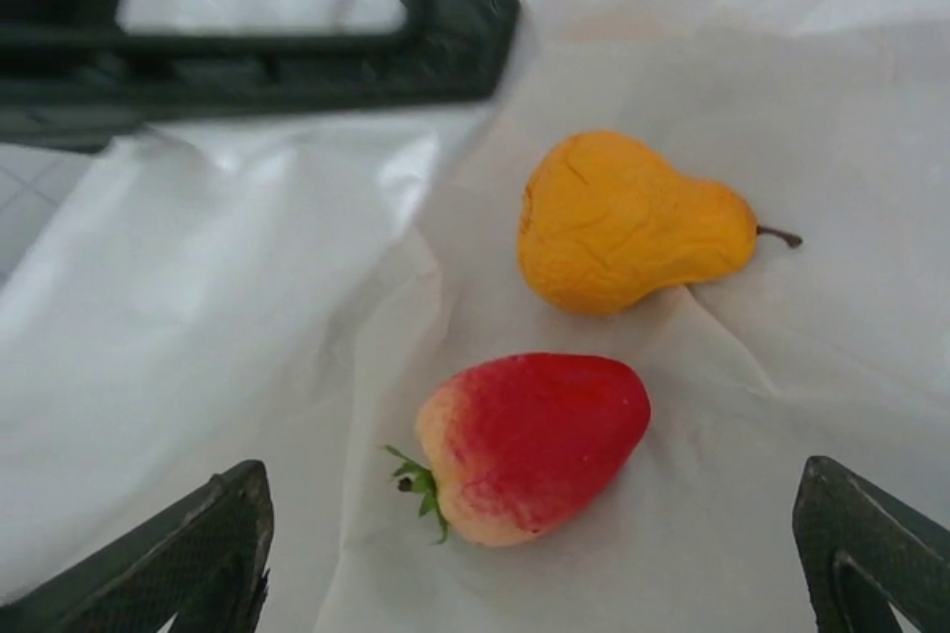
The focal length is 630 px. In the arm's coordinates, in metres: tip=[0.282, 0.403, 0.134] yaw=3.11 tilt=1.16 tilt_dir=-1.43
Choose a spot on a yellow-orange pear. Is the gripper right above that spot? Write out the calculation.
Yellow-orange pear: at (628, 223)
Spot straight below the gripper: (684, 621)
Error right in the image ≈ 0.007 m, after correcting for the viewing angle (in raw pixels, the point is left of the landing spot)
Error up in the image ≈ 0.111 m
Image right, in the arm's axes = (cos(yaw), sin(yaw)) = (cos(3.11), sin(3.11)) = (-1.000, 0.032)
Image up, in the arm's axes = (-sin(yaw), cos(yaw)) = (-0.032, -1.000)
Move = error right * image right + error up * image up = 0.007 * (-1.000, 0.032) + 0.111 * (-0.032, -1.000) = (-0.011, -0.111) m
Goal = tip + move = (0.282, 0.403) + (-0.011, -0.111) = (0.271, 0.292) m
Distance to move = sqrt((-0.011)^2 + (-0.111)^2) = 0.112 m
Lined up (within 0.02 m)? 0.112 >= 0.02, so no
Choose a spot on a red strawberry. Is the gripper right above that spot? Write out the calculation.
Red strawberry: at (524, 443)
Spot straight below the gripper: (684, 621)
Error right in the image ≈ -0.031 m
Error up in the image ≈ 0.041 m
Image right, in the arm's axes = (cos(yaw), sin(yaw)) = (cos(3.11), sin(3.11)) = (-1.000, 0.032)
Image up, in the arm's axes = (-sin(yaw), cos(yaw)) = (-0.032, -1.000)
Move = error right * image right + error up * image up = -0.031 * (-1.000, 0.032) + 0.041 * (-0.032, -1.000) = (0.030, -0.042) m
Goal = tip + move = (0.282, 0.403) + (0.030, -0.042) = (0.312, 0.361) m
Distance to move = sqrt(0.030^2 + (-0.042)^2) = 0.052 m
Lined up (within 0.02 m)? 0.052 >= 0.02, so no
